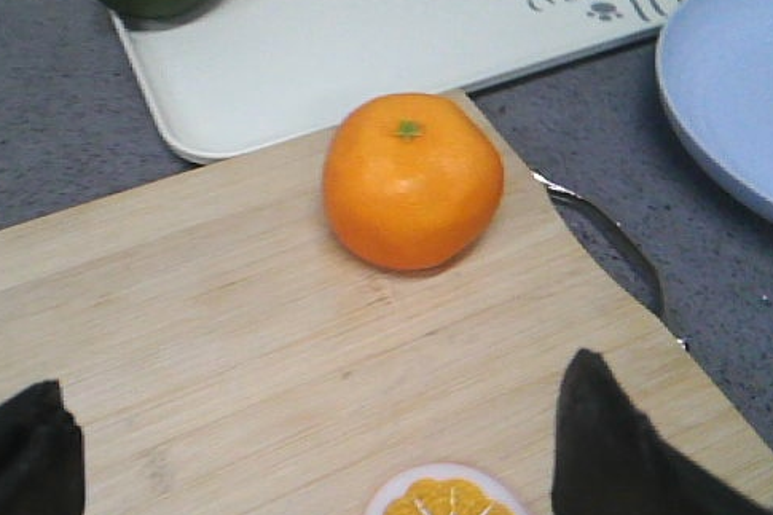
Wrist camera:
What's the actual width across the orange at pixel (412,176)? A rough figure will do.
Approx. 0.07 meters
